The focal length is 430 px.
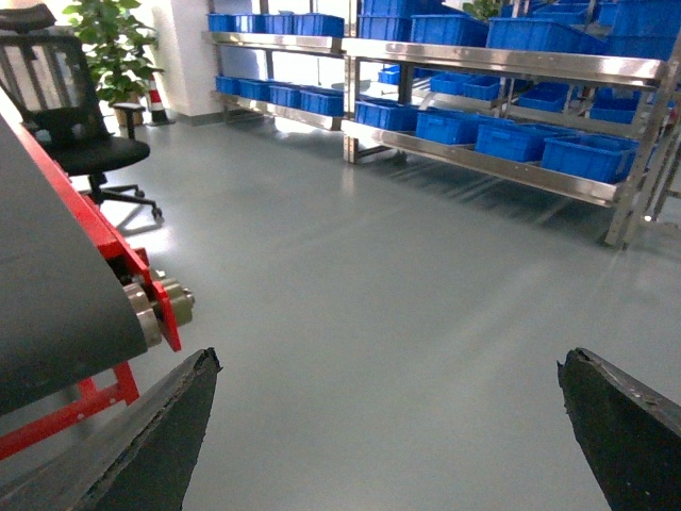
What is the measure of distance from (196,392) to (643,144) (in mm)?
2423

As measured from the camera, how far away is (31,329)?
0.442 metres

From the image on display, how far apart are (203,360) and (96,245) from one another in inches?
23.35

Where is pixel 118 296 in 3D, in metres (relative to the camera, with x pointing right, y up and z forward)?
(-0.269, -0.038, 0.503)

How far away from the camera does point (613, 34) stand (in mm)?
2207

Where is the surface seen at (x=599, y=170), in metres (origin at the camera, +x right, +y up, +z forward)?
(1.223, 0.452, 2.067)

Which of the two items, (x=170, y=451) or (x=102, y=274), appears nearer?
(x=170, y=451)

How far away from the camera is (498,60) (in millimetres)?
2187

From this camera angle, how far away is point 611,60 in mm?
1845

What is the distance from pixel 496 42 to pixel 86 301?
2377mm

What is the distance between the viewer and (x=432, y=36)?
2.457m

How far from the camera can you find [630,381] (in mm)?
86

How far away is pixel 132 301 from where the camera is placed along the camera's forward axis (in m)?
0.506

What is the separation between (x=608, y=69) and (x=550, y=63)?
25.4 cm

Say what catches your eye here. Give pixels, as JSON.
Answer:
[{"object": "plant", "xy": [112, 44]}]

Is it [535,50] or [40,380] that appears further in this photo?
[535,50]

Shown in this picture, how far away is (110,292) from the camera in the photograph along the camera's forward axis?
506 mm

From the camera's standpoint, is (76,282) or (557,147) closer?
(76,282)
